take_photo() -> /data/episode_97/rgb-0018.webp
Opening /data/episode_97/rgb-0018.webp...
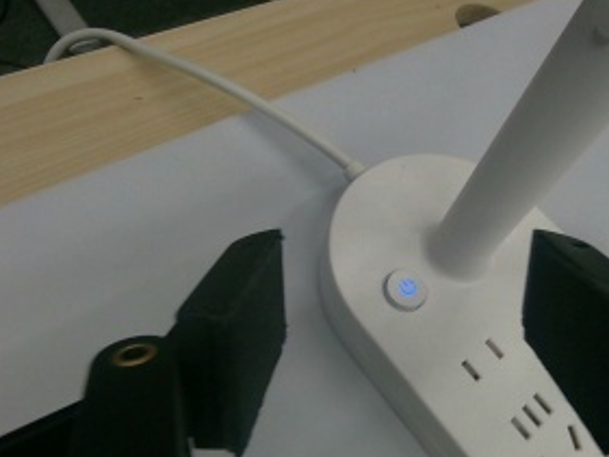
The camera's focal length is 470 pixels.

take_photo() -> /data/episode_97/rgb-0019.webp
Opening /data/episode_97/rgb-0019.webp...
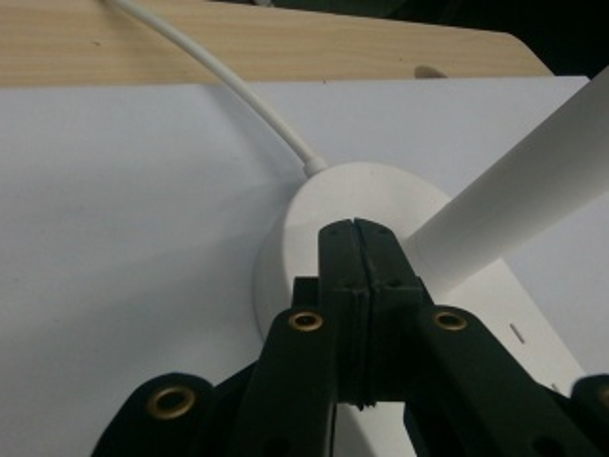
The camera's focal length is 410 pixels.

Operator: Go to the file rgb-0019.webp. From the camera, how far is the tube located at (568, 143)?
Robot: Approx. 88 mm.
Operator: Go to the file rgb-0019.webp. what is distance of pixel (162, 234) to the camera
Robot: Approx. 146 mm.
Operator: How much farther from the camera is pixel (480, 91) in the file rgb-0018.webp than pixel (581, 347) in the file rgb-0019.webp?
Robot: 62 mm.
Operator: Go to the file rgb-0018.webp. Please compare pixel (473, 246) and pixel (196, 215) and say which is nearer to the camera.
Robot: Pixel (473, 246).
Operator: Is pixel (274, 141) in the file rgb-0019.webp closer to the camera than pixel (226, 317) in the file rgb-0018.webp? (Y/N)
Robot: N.
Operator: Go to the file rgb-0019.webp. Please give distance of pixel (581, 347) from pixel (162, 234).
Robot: Approx. 212 mm.
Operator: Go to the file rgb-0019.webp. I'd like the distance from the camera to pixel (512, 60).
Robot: Approx. 439 mm.
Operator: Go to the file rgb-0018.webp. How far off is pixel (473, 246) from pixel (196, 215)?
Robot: Approx. 118 mm.
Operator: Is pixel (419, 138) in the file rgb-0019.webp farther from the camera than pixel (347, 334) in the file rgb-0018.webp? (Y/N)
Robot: Y.
